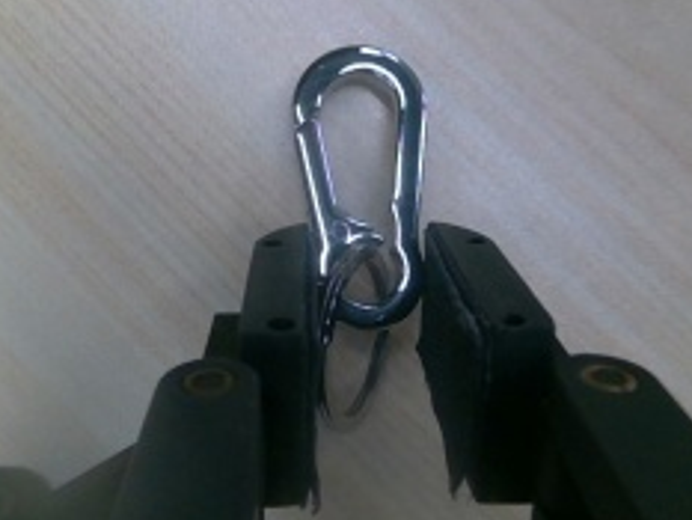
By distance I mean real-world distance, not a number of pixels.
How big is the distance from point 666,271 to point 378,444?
0.206ft

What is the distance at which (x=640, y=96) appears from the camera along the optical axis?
12.1cm

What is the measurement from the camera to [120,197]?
0.383ft

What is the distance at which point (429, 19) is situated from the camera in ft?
0.385

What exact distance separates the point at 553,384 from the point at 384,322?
0.029m

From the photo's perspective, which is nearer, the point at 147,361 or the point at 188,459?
the point at 188,459

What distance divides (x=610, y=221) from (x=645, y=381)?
0.056 metres

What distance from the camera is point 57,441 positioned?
0.392 feet

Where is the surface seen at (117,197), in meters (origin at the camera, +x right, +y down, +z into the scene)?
(-0.042, -0.012, 0.117)

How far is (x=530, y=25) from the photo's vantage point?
11.8 centimetres

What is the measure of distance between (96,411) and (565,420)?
87 mm

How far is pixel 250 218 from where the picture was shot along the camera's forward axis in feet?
0.388

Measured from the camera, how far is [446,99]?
11.9cm

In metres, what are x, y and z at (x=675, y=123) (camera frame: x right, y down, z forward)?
(0.061, -0.025, 0.121)

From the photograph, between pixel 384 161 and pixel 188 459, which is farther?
pixel 384 161

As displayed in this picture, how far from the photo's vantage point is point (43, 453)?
0.119 meters

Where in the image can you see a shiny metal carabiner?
[357,167]
